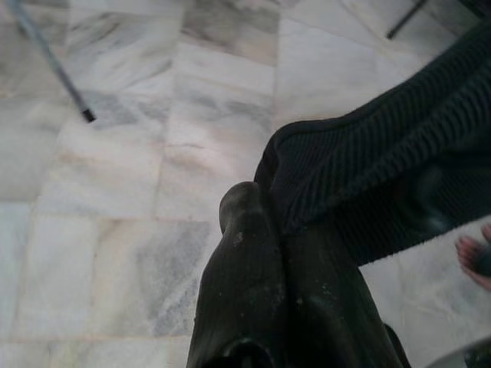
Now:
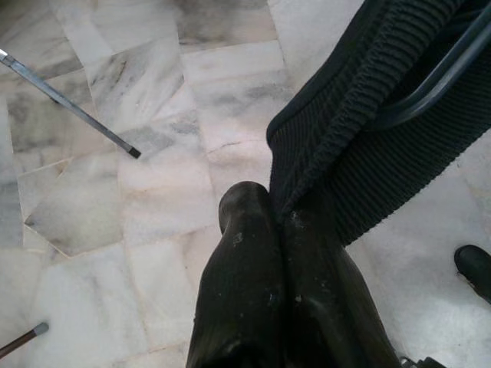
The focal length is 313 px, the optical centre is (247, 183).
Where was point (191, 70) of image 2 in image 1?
[182, 60]
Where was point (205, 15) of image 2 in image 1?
[216, 17]
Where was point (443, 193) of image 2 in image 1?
[377, 266]
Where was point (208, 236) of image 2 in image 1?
[135, 230]
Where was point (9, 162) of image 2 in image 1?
out of view
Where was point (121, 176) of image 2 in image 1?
[63, 134]
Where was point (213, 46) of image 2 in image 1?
[213, 47]
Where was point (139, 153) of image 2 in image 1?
[93, 118]
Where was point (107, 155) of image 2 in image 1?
[56, 106]
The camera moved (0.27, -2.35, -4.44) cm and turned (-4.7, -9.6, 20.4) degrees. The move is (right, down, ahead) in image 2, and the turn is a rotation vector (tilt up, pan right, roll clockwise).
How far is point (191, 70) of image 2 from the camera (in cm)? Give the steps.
Match in image 1: (182, 60)
Lens distortion: small
Without the rotation = (182, 60) rotated by (4.7, 9.6, -20.4) degrees = (190, 56)
Disparity in y = 56 - 70 = -14 px
Pixels from centre = 56 - 183 = -127 px
Depth = (focal length · move down - pixels from centre · move ahead) / disparity = (313 · (-2.35) - (-127) · (-4.44)) / (-14) = (-735.55 - 563.88) / (-14) = -1299.43 / (-14) = 92.8 cm
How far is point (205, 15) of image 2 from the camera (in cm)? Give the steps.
Match in image 1: (216, 17)
Lens distortion: small
Without the rotation = (216, 17) rotated by (4.7, 9.6, -20.4) degrees = (205, -1)
Disparity in y = -1 - 15 = -16 px
Pixels from centre = -1 - 183 = -184 px
Depth = (focal length · move down - pixels from centre · move ahead) / disparity = (313 · (-2.35) - (-184) · (-4.44)) / (-16) = (-735.55 - 816.96) / (-16) = -1552.51 / (-16) = 97.0 cm
